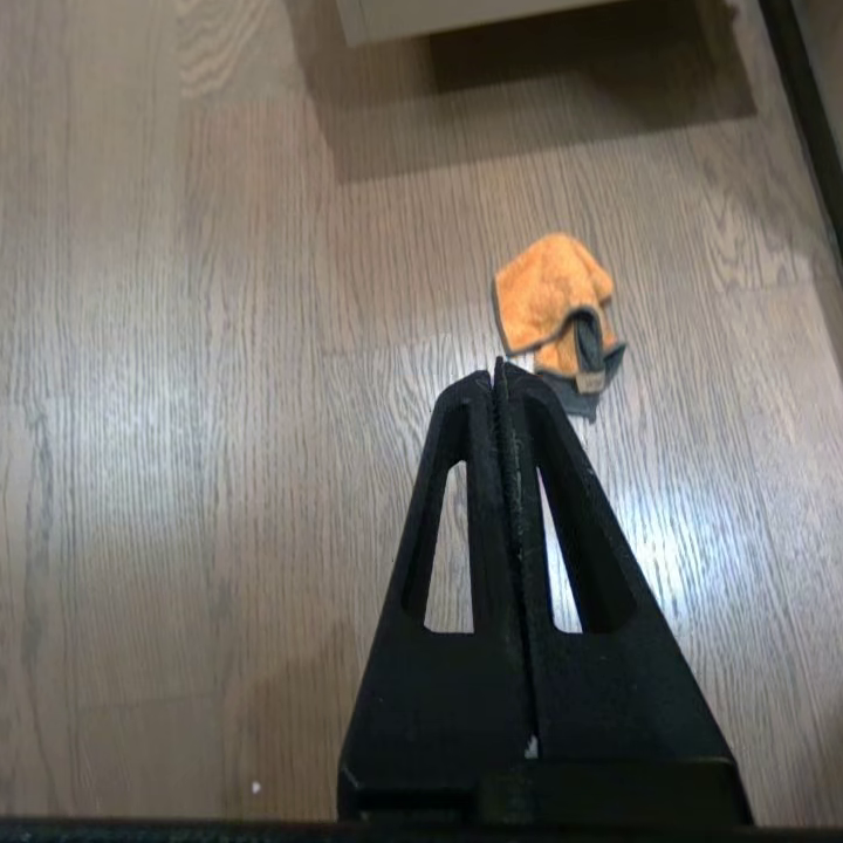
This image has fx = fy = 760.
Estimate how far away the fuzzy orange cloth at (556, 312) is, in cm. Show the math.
Physical span ~ 13.9 cm
Endpoints: (549, 235), (562, 376)
Apparent span = sqrt((562 - 549)**2 + (376 - 235)**2) = 142 px
Depth = focal length * physical span / apparent span = 760 * 13.9 / 142 = 74.4 cm
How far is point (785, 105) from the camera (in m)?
0.763
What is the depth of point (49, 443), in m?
0.729
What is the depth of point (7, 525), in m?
0.712
